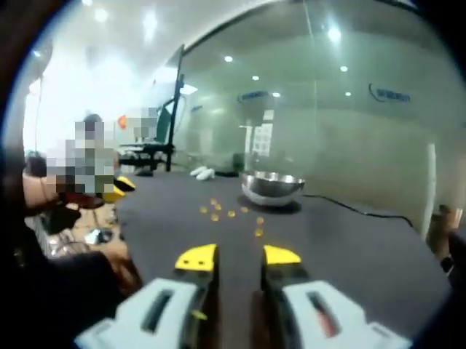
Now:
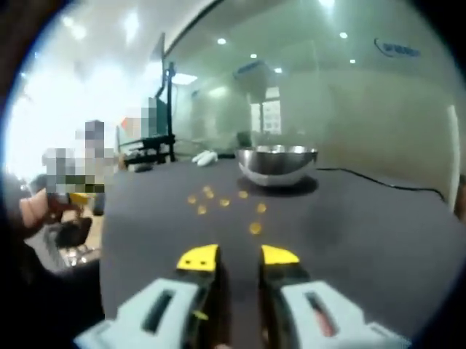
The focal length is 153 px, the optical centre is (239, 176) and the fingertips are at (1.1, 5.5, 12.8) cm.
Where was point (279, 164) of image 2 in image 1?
[274, 189]
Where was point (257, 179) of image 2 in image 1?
[256, 198]
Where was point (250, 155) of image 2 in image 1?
[251, 180]
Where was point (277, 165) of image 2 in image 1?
[272, 190]
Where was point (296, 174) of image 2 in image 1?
[286, 198]
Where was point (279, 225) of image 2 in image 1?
[274, 235]
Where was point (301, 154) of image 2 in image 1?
[291, 184]
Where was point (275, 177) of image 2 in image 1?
[270, 199]
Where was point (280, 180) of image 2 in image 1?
[274, 201]
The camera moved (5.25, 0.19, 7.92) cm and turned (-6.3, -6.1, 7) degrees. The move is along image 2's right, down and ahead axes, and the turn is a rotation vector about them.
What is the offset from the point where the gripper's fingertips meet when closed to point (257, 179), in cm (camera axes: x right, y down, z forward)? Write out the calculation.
In image 1: (256, 198)
Lens distortion: small
With the camera's turn undone = (256, 198) rotated by (6.3, 6.1, -7) degrees = (274, 178)
Parallax in x = 274 - 257 = 17 px
Pixels from centre = 274 - 239 = 35 px
Depth = (focal length * move right - pixels from centre * move ahead) / parallax = (153 * 5.25 - 35 * 7.92) / 17 = (803.25 - 277.2) / 17 = 526.05 / 17 = 30.9 cm
Right of the camera: about 3.5 cm
Down from the camera: about 0.5 cm
Offset = (right, down, depth) - fingertips = (3.5, 0.5, 30.9) - (1.1, 5.5, 12.8) = (2.4, -5.0, 18.1) cm
If I closed now, would that point be between the fingertips? no
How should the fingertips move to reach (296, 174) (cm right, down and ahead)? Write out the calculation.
In image 1: (286, 198)
Lens distortion: too large to triangulate
Estimated depth: about 28.4 cm
Right of the camera: about 11.1 cm
Down from the camera: about -0.4 cm
Offset = (right, down, depth) - fingertips = (11.1, -0.4, 28.4) - (1.1, 5.5, 12.8) = (10.0, -5.9, 15.6) cm
If I closed now, would that point be between the fingertips? no
